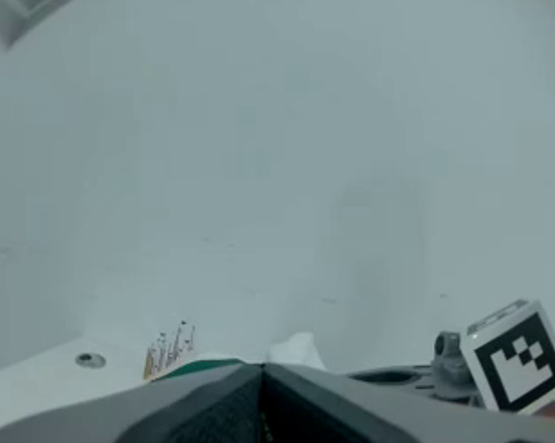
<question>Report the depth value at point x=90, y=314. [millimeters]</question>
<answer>543 millimeters</answer>
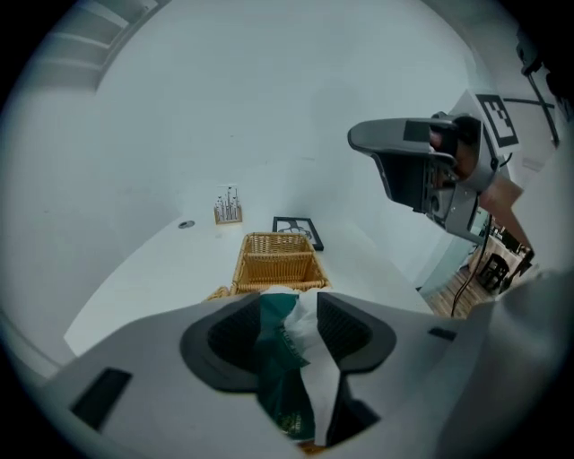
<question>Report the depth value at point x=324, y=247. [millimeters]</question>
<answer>404 millimeters</answer>
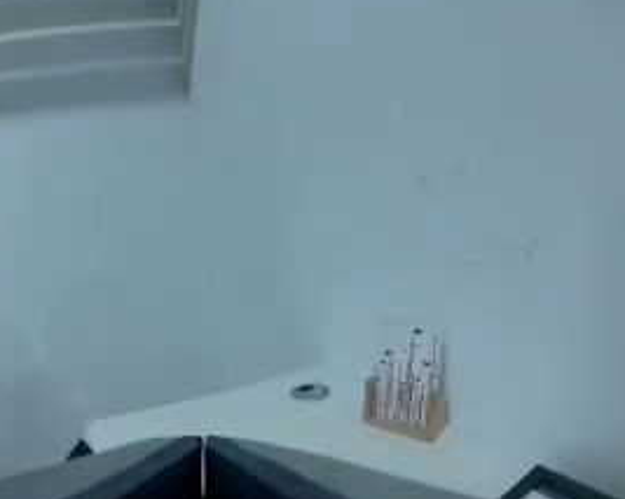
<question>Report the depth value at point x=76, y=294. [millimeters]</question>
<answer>971 millimeters</answer>
